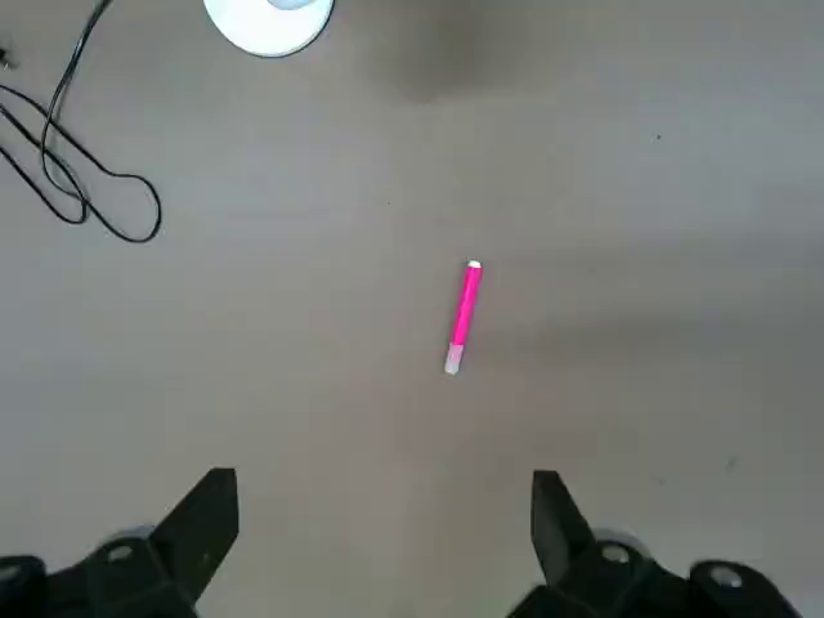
To center on the pink pen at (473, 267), the arm must translate right.
Projected onto the approach axis, the distance from the fingertips to the pink pen comes to 41.1 centimeters.
In this camera frame, the fingers aim at the pink pen once they move up.
